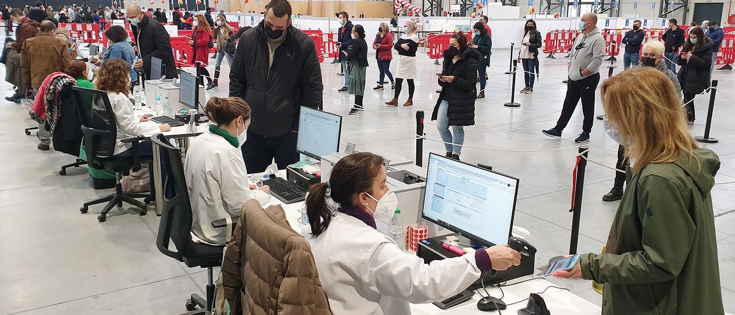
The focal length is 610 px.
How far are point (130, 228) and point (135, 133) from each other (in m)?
0.85

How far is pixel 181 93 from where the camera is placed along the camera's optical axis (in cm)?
616

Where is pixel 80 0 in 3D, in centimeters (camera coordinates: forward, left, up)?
(4109, 1928, 1053)

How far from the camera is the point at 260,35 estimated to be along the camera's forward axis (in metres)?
4.52

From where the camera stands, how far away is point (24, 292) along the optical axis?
3.88 meters

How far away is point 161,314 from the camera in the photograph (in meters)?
3.65

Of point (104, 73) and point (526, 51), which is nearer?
point (104, 73)

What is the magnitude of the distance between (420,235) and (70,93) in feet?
13.3

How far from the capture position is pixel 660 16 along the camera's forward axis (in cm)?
2906

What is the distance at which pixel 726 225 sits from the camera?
15.9 feet

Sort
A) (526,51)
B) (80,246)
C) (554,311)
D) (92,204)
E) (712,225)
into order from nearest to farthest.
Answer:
(712,225) → (554,311) → (80,246) → (92,204) → (526,51)

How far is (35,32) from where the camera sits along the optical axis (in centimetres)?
1002

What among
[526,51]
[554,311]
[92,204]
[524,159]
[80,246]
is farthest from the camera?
[526,51]

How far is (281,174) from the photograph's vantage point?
4.17 meters

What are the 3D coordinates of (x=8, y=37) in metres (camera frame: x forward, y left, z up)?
(12.45, 7.28, 2.43)

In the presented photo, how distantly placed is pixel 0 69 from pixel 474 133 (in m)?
12.9

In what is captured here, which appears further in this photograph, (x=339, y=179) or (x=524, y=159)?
(x=524, y=159)

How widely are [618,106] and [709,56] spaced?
8.13 metres

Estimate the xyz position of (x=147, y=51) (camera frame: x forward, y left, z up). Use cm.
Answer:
(779, 279, 135)

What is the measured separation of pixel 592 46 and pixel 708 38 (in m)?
3.63

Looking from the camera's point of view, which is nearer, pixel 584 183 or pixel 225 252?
pixel 225 252

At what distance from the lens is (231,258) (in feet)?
7.18

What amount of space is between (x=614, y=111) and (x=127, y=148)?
4.49 metres
